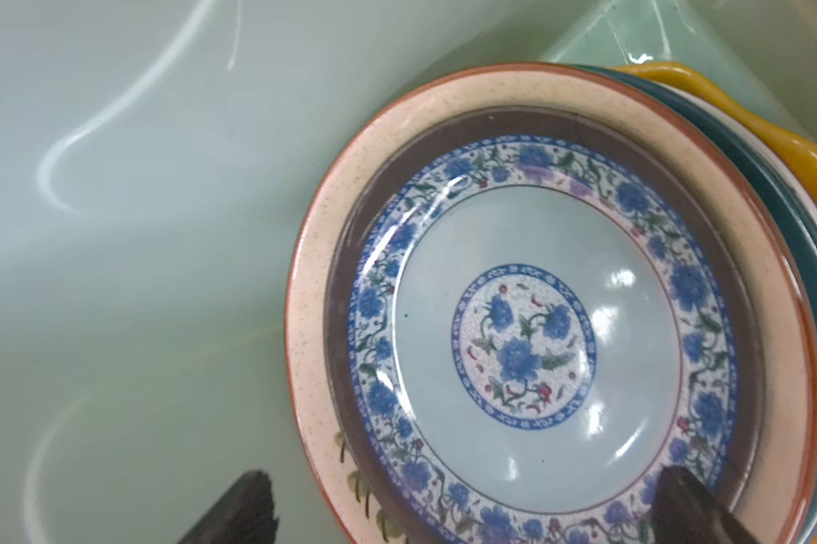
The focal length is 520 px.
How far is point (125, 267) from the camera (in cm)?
17.6
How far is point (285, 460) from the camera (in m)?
0.20
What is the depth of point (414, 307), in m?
0.20
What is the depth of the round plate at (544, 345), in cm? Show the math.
Physical span ≈ 15.2 cm
Edge pixels: (385, 508), (694, 199)
Span in pixels = √((694 − 385)² + (508 − 199)²) = 437 px
Distance from the camera = focal length × physical span / span in pixels = 520 × 15.2 / 437 = 18.1 cm
